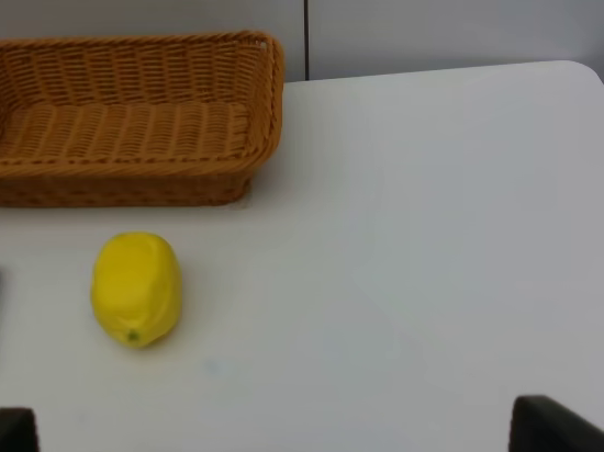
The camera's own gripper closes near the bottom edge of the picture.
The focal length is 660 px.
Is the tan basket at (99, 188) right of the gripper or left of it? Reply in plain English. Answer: For alignment with the tan basket at (99, 188), the direction of travel is left.
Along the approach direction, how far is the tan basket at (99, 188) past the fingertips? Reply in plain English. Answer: Measured along the approach axis, the fingertips are short of the tan basket at (99, 188) by 40.2 centimetres.
